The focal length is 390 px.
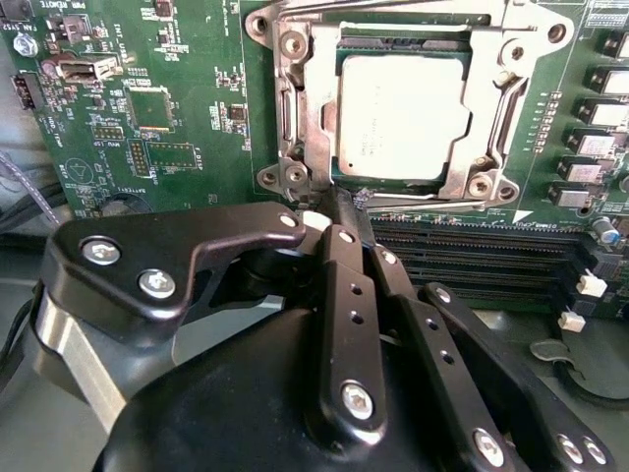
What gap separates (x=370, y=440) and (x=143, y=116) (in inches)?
5.58

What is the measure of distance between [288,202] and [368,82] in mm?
60

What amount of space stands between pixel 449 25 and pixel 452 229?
0.255 ft

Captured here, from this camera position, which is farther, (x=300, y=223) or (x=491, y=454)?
(x=300, y=223)

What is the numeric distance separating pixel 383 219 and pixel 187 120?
0.088 metres

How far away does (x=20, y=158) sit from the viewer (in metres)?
0.190

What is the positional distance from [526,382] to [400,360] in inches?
1.25

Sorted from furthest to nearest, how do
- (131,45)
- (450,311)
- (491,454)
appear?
(131,45) → (450,311) → (491,454)

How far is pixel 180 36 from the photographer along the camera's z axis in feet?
0.437

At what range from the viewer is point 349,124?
136mm

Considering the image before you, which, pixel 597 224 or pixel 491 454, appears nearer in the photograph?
pixel 491 454

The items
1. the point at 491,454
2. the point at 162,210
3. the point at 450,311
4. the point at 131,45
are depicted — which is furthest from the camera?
the point at 162,210

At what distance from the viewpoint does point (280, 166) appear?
0.493 ft

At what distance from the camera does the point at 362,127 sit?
135 millimetres

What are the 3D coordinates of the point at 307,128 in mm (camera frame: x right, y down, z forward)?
(-2, -38, 139)

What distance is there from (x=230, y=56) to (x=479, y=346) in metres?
0.121

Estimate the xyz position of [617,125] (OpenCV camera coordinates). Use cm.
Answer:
(10.0, -3.6, 12.7)

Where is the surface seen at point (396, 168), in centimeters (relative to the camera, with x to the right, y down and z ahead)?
(3.0, -2.4, 14.2)

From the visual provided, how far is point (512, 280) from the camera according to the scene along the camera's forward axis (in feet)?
0.559

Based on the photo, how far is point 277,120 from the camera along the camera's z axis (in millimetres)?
141

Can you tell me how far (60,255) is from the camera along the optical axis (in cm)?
6.7

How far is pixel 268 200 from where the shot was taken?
0.166 meters

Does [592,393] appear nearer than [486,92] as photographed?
No
